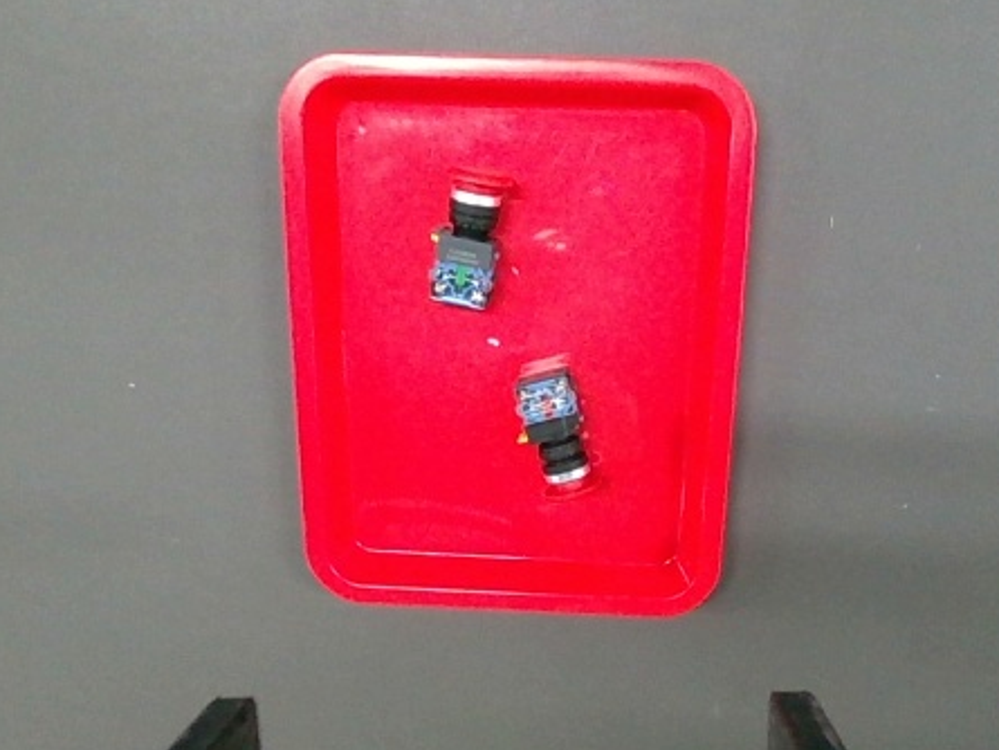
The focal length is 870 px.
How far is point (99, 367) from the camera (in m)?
0.56
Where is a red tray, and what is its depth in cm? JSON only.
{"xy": [627, 156], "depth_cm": 50.6}
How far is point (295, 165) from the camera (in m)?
0.49
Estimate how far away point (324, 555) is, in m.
0.56
